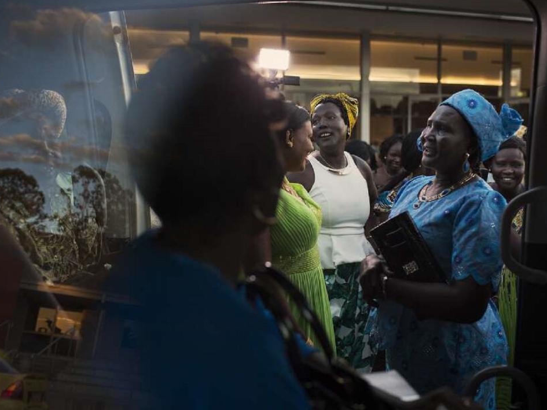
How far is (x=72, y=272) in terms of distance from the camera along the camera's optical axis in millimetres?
1748

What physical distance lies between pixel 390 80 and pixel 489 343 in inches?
408

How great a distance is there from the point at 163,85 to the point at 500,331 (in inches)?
56.6

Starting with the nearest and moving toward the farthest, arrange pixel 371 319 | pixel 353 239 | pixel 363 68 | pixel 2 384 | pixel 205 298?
pixel 205 298 < pixel 2 384 < pixel 371 319 < pixel 353 239 < pixel 363 68

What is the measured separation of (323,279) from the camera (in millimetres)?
3534

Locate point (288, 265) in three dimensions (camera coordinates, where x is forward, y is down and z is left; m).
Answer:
(3.30, 0.22, -0.06)

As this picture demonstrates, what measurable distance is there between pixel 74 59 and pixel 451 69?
7770mm

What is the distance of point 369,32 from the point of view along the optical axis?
2184mm

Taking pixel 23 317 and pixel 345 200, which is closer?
pixel 23 317

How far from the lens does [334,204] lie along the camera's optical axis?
15.1 ft

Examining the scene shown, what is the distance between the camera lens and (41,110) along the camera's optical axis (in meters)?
1.82

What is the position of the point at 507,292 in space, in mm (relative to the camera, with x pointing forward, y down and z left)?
(2101, 209, -555)

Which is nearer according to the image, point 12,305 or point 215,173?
point 215,173

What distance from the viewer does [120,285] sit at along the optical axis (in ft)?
3.98

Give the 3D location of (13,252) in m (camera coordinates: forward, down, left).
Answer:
(1.73, 0.09, 0.51)

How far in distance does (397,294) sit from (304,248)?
958 mm

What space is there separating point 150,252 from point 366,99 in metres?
10.6

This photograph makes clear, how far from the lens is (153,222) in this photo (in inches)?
52.9

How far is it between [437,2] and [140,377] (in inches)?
38.1

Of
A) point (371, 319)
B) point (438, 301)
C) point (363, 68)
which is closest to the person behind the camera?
point (438, 301)

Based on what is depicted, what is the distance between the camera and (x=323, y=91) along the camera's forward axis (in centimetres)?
514

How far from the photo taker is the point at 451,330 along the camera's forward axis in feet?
8.15

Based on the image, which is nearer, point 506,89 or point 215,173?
point 215,173
